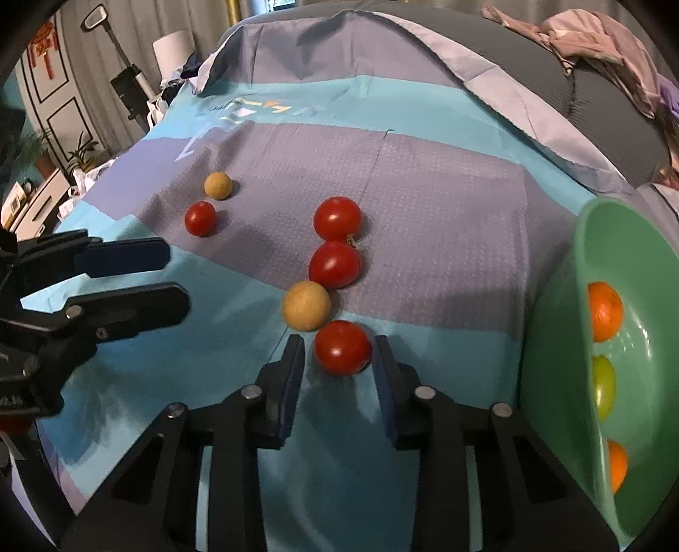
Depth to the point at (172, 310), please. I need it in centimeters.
Looks like 8.6 centimeters.
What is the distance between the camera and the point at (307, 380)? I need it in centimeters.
About 12.6 centimeters from the camera.
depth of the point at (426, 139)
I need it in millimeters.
Maybe 195 millimeters.
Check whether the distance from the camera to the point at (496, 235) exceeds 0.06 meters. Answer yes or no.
Yes.
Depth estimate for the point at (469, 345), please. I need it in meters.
0.107 meters.
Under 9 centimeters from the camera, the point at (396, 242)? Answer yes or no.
No.
